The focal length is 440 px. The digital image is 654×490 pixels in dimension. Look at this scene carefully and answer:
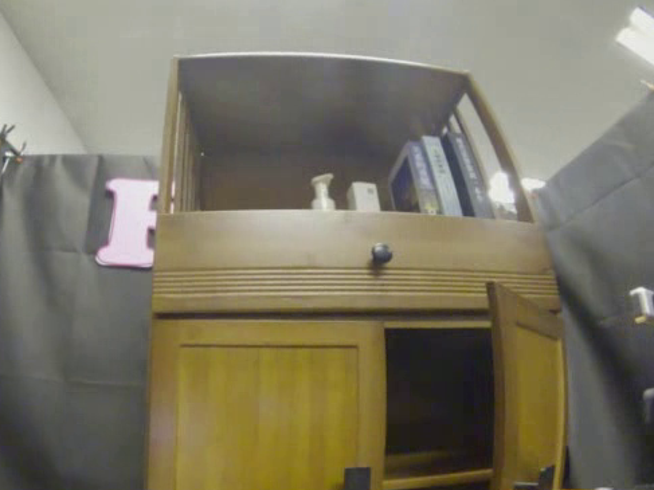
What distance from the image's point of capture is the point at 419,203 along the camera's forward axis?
2.597 ft

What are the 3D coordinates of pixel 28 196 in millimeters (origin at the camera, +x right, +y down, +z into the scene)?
(-779, -192, 960)

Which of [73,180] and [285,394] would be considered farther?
[73,180]

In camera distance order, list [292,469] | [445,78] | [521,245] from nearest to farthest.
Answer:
[292,469] < [521,245] < [445,78]

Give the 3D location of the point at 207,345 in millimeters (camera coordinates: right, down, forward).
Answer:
(-137, 132, 470)

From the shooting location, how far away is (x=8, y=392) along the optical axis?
29.81 inches

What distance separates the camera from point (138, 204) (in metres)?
1.007

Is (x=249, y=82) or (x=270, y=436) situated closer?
(x=270, y=436)

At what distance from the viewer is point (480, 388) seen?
2.363 feet

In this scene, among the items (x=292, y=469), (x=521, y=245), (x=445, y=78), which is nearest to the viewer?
(x=292, y=469)

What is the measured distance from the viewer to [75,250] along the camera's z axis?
37.27 inches

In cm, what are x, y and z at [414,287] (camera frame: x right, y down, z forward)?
(11.4, 5.8, 54.8)

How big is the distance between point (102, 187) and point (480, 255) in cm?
94.1

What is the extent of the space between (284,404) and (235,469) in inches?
4.02

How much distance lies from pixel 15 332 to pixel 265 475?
803 mm

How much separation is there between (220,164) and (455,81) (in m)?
0.613

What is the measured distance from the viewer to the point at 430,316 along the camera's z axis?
1.793 ft

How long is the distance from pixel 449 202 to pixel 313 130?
40.5 centimetres

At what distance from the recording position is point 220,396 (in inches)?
17.60

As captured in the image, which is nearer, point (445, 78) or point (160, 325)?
point (160, 325)

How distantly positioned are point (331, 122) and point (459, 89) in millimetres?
323

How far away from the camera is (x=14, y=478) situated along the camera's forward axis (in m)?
0.679

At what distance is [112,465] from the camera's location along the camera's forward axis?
30.90 inches
